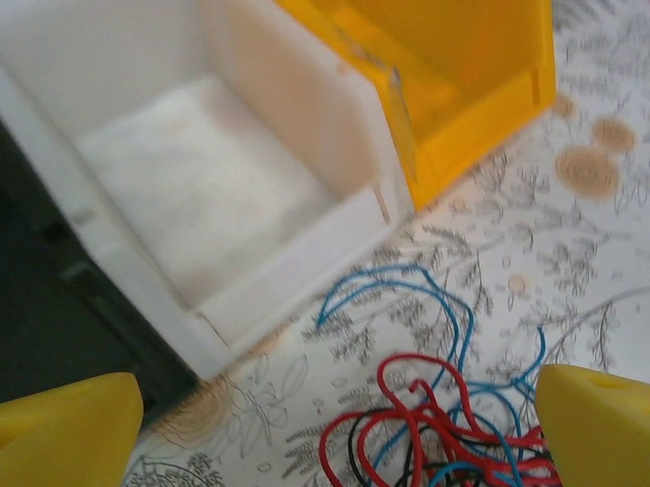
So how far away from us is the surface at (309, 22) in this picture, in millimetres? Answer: Approximately 171 millimetres.
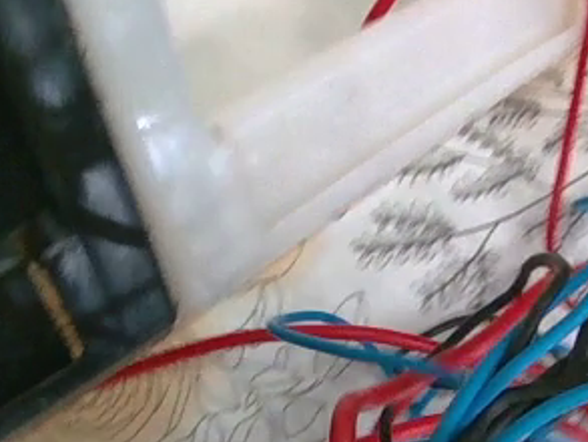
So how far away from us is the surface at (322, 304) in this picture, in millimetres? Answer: Approximately 162 millimetres.
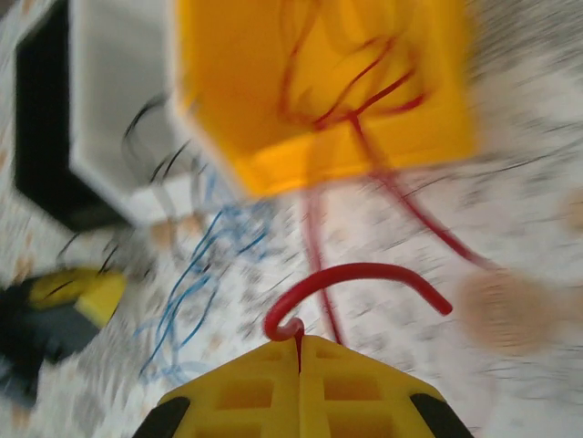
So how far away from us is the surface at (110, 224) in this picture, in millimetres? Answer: Approximately 298 millimetres.
